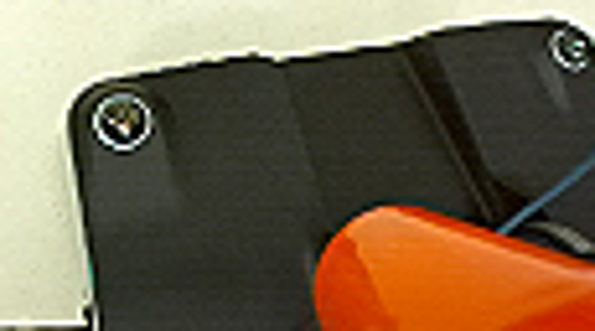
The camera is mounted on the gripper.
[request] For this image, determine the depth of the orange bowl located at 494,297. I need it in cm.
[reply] 14.9cm
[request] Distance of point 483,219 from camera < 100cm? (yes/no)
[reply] Yes
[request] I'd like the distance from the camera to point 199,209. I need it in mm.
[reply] 426mm
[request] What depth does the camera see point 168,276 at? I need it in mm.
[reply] 401mm
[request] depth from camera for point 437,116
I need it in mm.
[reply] 560mm
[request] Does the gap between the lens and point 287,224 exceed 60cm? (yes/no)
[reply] No
